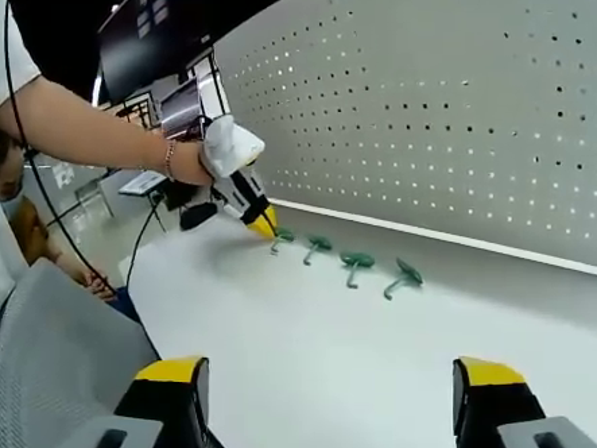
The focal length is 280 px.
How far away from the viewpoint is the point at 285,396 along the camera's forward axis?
21.9cm

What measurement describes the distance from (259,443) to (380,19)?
0.441 metres

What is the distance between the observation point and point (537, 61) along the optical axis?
164 millimetres

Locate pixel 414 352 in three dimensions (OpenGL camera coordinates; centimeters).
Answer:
(10.1, -11.6, -22.1)

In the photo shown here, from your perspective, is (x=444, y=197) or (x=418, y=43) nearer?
(x=418, y=43)

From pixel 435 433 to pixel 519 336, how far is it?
0.122 metres

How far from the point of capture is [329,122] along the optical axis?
1.310 feet

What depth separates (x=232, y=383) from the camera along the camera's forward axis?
0.793ft

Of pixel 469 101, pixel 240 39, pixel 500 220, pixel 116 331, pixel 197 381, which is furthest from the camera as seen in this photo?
pixel 240 39

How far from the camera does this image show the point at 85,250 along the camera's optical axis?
2.808m

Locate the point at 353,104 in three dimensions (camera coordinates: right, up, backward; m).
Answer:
(0.071, 0.160, -0.353)

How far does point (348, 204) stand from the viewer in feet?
1.493

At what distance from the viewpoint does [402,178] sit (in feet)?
1.173

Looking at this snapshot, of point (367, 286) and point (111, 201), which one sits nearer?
point (367, 286)

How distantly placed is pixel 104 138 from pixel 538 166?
51.7 centimetres

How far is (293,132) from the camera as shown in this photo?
46.6cm

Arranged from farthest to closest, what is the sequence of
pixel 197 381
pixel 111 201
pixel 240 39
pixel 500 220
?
1. pixel 111 201
2. pixel 240 39
3. pixel 500 220
4. pixel 197 381

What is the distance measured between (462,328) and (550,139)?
0.692 feet

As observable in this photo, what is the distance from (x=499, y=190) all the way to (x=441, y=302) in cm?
14.4

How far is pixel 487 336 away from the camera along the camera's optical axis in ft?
0.672

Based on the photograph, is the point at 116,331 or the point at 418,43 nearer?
the point at 418,43

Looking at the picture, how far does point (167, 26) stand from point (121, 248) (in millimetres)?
2471

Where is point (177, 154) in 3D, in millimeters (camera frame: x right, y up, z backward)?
(-183, 103, -391)
